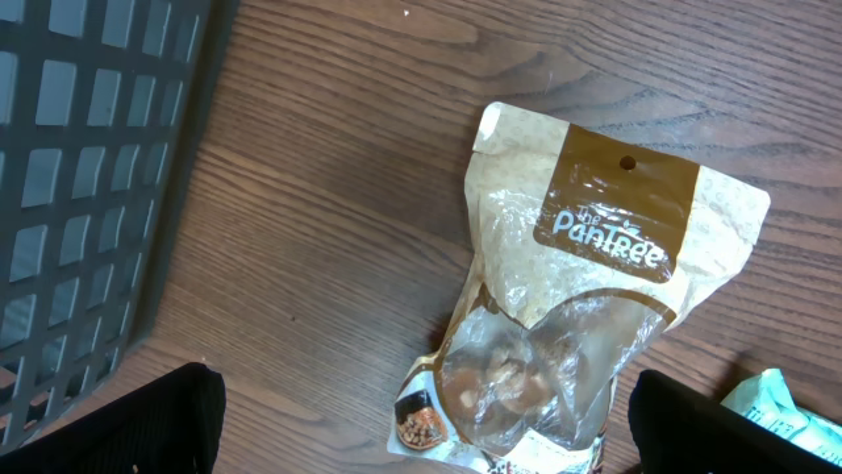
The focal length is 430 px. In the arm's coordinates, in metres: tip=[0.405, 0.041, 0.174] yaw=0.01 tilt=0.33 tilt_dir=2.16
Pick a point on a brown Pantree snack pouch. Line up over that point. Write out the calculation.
Brown Pantree snack pouch: at (615, 229)
Where the gripper would land: (472, 249)
Offset right in the picture ≈ 0.072 m
Offset up in the picture ≈ 0.017 m
Picture right, in the arm's axes = (cos(yaw), sin(yaw)) = (cos(0.01), sin(0.01)) = (1.000, 0.010)
Picture up, in the arm's axes = (-sin(yaw), cos(yaw)) = (-0.010, 1.000)
Move = offset right * picture right + offset up * picture up = 0.072 * (1.000, 0.010) + 0.017 * (-0.010, 1.000) = (0.072, 0.018) m
Target = tip + move = (0.405, 0.041) + (0.072, 0.018) = (0.477, 0.059) m
Length of the move = sqrt(0.072^2 + 0.018^2) = 0.074 m
Lined up already (within 0.02 m)? 0.074 >= 0.02, so no
